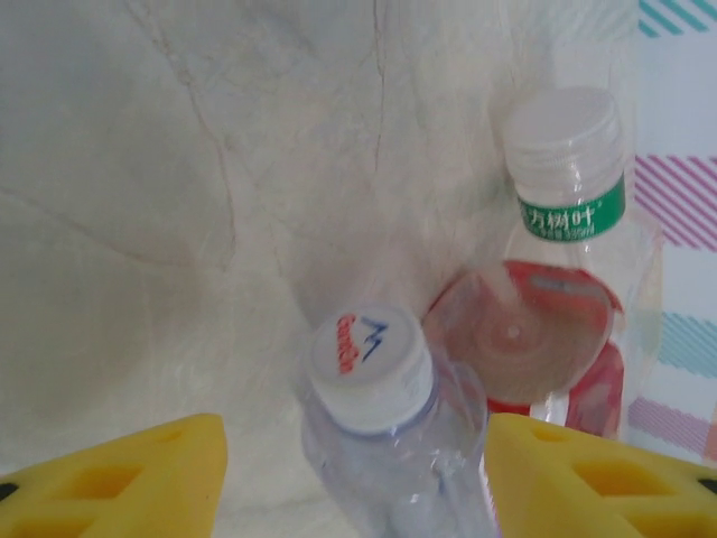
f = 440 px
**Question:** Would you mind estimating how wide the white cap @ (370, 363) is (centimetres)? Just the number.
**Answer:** 3.0

